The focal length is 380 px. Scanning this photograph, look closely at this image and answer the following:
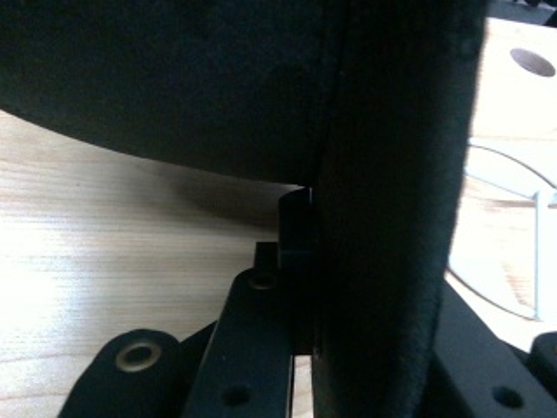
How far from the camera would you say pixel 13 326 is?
0.480 feet

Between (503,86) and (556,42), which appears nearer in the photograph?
(503,86)

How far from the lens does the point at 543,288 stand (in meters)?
0.199

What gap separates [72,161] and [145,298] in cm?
8.8

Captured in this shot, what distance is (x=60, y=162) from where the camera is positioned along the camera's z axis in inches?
7.70

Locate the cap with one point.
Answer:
(385,175)

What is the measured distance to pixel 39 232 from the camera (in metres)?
0.171

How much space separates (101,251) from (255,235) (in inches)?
2.82

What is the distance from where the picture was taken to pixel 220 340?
0.061m

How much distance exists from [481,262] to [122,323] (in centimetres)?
18.9

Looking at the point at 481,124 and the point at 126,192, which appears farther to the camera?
the point at 481,124

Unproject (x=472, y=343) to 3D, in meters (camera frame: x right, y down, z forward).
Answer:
(0.031, 0.022, 0.060)

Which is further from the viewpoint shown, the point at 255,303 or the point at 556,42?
the point at 556,42

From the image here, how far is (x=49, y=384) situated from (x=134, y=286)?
4.6 cm

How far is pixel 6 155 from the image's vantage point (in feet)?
0.628

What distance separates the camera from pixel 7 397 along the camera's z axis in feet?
0.435

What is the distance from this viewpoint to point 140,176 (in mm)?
201

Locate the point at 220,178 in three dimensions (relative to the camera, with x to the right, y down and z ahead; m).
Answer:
(-0.032, -0.017, 0.211)
